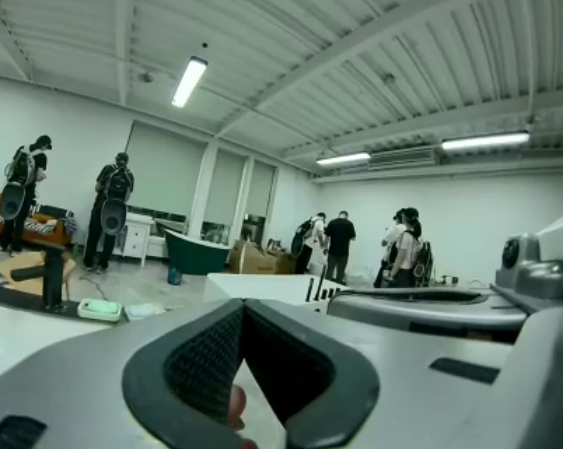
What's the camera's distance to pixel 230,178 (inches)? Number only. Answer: 171.4
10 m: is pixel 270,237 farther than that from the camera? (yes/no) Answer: No.
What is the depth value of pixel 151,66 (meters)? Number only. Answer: 1.888
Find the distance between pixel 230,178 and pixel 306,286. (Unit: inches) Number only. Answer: 121.4
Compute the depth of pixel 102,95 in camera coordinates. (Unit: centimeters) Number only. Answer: 231.1
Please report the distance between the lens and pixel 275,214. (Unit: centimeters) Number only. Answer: 498.6
